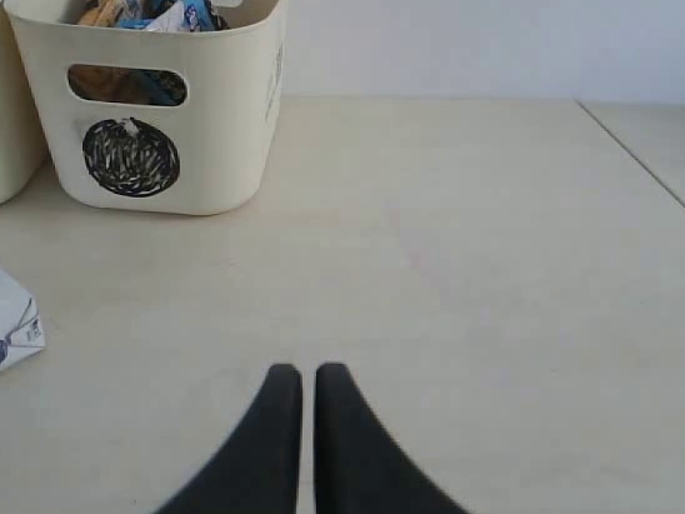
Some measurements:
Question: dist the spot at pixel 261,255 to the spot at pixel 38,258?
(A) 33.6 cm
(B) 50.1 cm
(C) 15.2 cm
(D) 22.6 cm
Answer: C

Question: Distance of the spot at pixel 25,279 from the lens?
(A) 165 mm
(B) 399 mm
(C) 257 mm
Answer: B

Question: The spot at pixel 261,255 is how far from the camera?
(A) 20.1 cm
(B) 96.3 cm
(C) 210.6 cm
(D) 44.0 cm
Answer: D

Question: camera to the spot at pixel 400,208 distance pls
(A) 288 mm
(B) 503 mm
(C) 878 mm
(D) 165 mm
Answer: B

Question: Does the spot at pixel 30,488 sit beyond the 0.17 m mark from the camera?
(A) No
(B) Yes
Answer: B

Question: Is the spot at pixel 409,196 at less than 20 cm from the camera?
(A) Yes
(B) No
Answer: B

